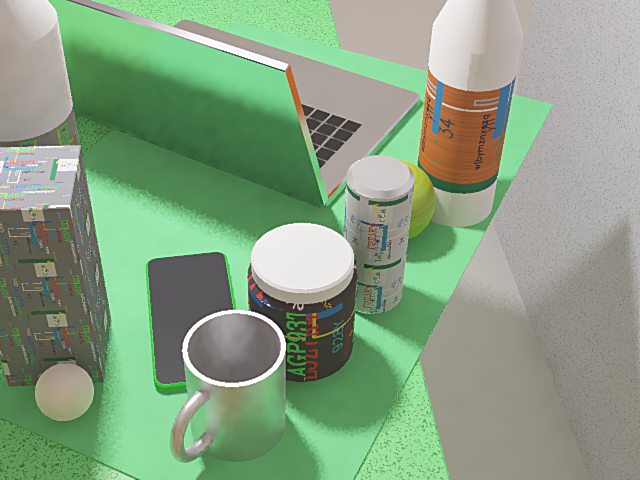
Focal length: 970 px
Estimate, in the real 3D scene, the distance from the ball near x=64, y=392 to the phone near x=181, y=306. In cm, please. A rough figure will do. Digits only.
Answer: 14
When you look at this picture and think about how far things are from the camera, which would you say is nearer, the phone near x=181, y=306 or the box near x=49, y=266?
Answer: box
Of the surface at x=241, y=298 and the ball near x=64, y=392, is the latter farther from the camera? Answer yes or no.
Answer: no
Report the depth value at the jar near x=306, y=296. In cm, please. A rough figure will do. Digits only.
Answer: 70
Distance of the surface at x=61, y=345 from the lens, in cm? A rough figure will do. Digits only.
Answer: 73
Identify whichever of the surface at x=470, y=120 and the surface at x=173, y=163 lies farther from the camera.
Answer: surface at x=173, y=163
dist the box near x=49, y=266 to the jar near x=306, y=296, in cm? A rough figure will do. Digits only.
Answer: 18
